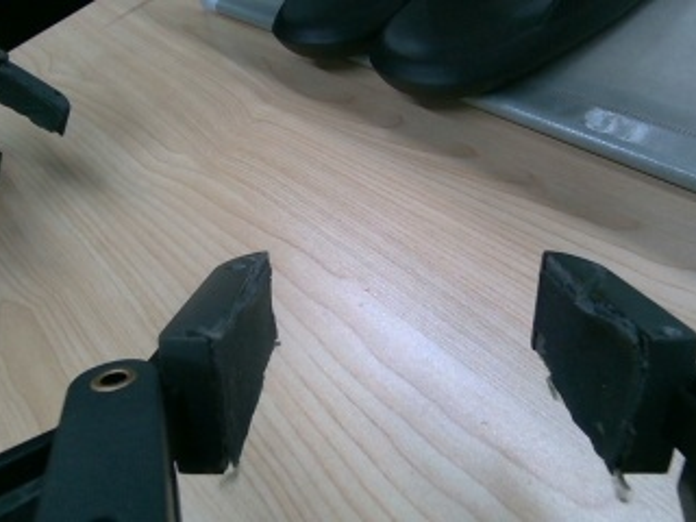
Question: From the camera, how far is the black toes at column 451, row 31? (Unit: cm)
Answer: 24.3cm

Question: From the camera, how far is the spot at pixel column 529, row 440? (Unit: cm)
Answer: 15.8cm

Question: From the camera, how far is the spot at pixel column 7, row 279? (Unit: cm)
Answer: 27.6cm

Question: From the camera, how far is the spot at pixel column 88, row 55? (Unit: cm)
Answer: 42.4cm

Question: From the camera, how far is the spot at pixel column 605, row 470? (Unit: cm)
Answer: 14.8cm

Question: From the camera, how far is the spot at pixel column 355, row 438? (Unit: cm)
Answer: 17.4cm

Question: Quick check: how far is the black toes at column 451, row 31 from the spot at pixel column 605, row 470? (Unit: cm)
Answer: 21.2cm

